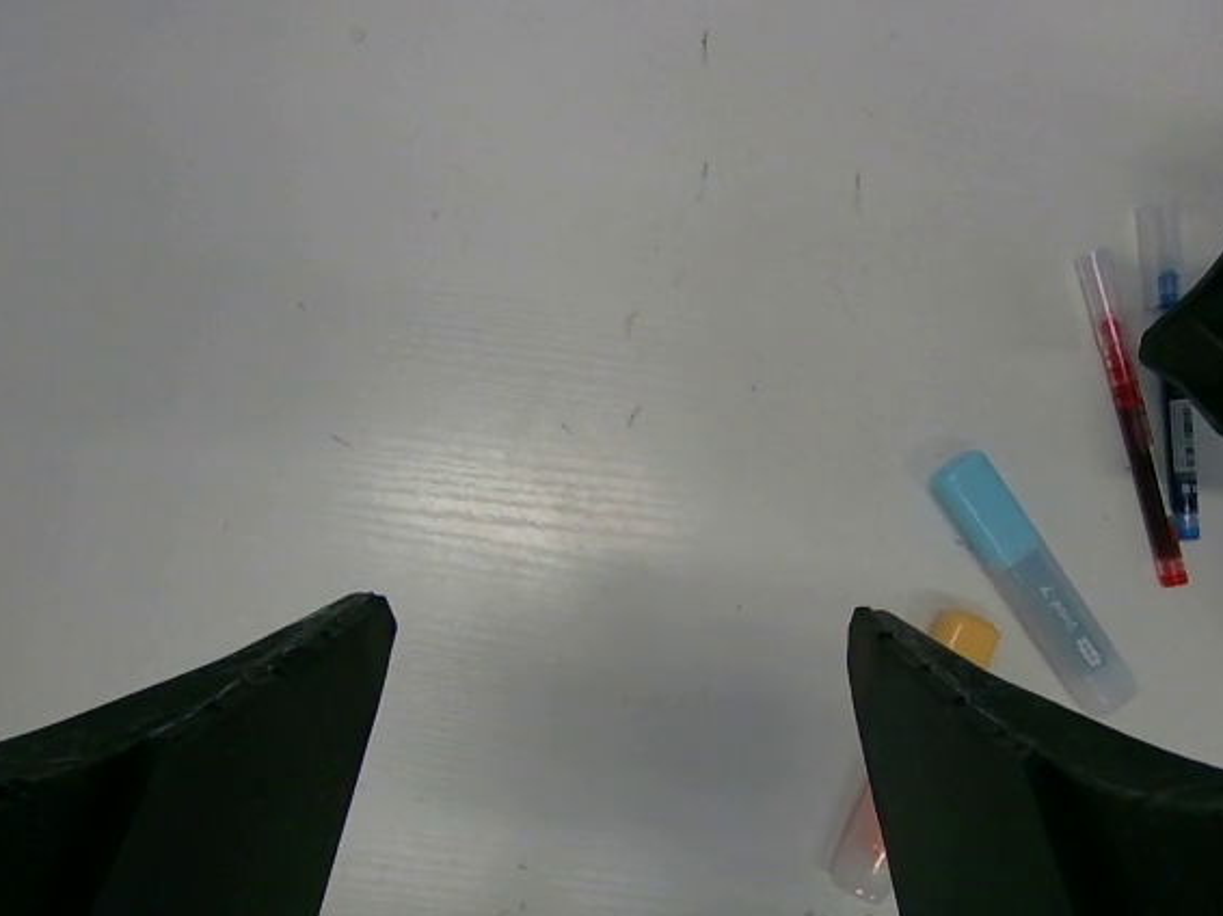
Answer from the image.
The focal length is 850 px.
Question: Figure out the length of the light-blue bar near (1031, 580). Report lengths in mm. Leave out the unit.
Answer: 121

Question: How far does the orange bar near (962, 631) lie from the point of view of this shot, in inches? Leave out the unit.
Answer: 12.9

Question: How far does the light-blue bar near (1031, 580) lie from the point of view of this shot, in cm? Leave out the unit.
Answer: 33.0

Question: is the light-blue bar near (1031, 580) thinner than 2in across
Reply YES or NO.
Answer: YES

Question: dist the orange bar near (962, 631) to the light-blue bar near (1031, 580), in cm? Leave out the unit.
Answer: 3.4

